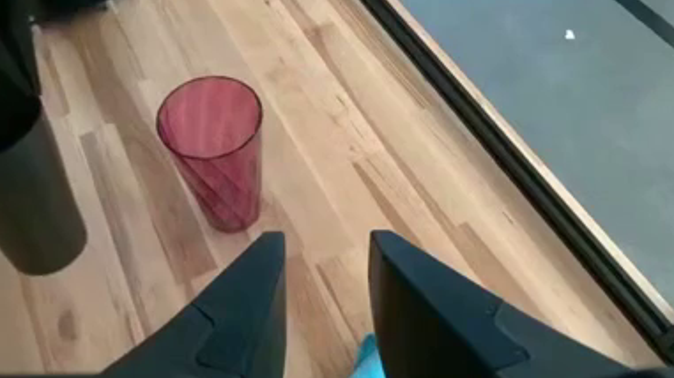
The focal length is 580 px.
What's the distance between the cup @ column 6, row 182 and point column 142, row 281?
About 245 mm.
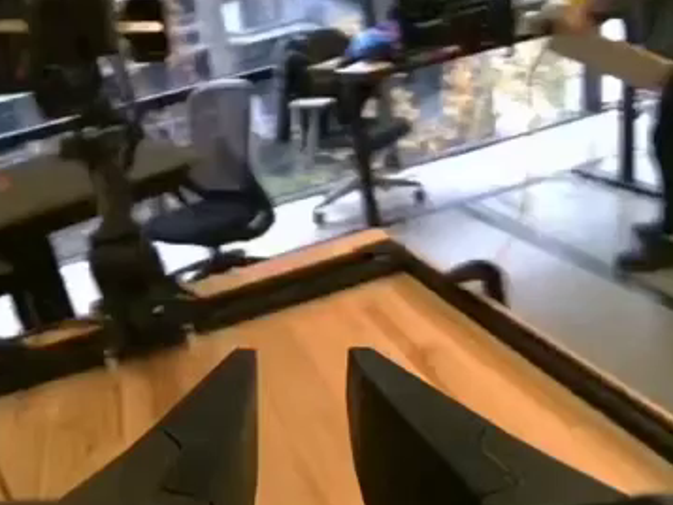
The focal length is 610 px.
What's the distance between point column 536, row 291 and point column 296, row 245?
About 1353 mm.
